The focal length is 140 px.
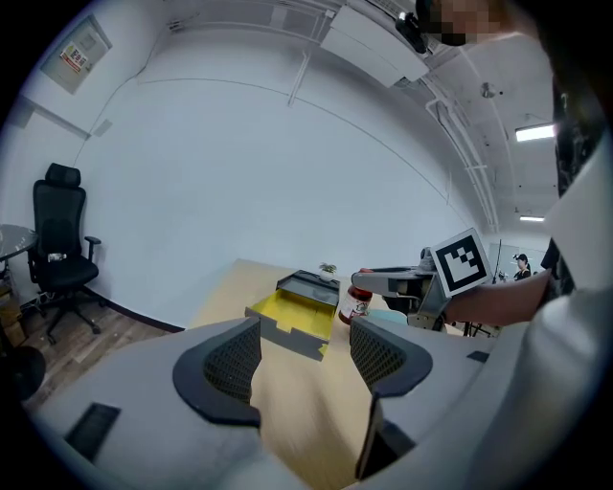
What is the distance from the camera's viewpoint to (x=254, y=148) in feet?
2.92

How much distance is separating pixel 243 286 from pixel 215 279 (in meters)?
0.56

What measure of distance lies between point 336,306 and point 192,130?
55.94 inches

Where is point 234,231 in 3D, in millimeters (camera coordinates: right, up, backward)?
(-498, 95, -925)

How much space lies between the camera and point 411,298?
0.587 ft

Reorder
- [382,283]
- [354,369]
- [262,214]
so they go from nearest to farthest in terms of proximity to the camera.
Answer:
[382,283]
[354,369]
[262,214]

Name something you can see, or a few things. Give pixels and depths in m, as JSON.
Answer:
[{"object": "box", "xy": [293, 311], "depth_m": 0.438}, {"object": "held bottle", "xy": [358, 302], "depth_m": 0.216}]

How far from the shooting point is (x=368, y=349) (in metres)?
0.07

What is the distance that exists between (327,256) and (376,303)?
563mm

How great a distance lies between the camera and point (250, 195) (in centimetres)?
93.0

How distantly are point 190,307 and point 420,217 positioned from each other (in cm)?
254.4

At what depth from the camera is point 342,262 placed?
1.22 metres

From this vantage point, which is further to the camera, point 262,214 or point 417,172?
point 417,172

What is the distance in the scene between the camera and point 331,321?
0.38 metres

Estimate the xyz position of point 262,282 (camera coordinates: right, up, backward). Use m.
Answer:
(-0.199, -0.171, -0.625)

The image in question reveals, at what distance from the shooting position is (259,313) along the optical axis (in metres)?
0.29

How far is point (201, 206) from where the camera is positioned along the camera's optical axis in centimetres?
83.5

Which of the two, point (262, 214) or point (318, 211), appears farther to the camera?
point (318, 211)
